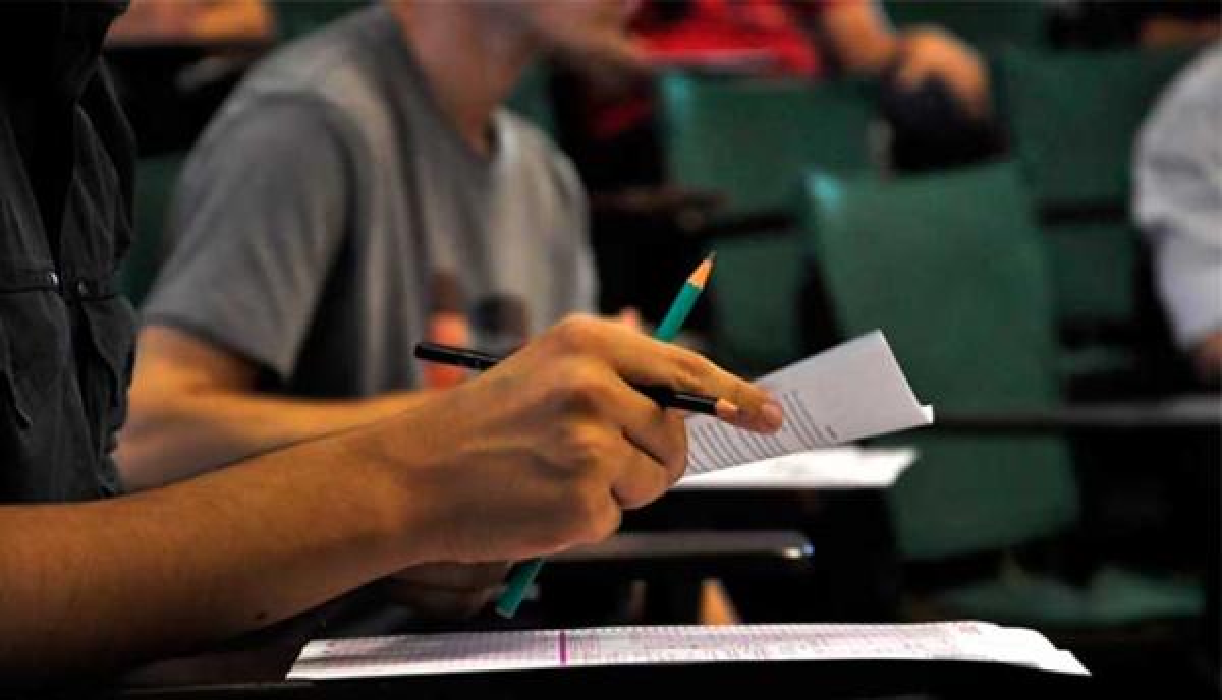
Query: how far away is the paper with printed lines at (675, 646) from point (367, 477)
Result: Approximately 129 millimetres.
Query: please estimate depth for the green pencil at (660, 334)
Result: Approximately 1175 millimetres.
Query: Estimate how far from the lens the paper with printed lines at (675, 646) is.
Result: Approximately 1057 millimetres.
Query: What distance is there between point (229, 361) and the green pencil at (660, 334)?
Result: Approximately 579 millimetres.
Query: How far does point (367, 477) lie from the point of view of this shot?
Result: Approximately 1064 millimetres.
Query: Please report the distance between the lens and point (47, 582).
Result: Approximately 1009 millimetres.
